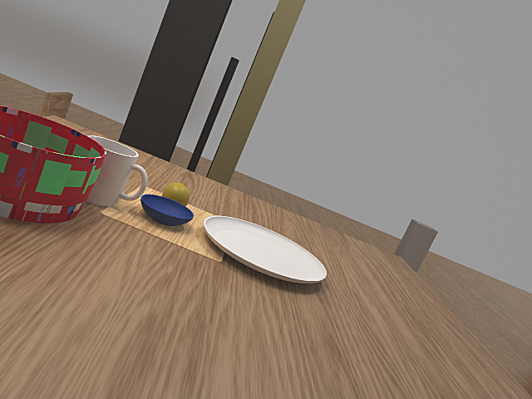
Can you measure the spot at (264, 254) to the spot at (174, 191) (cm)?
22.0

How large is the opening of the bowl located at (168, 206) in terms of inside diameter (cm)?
9.8

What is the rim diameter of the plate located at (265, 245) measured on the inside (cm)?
25.4

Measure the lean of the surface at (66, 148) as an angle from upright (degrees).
2

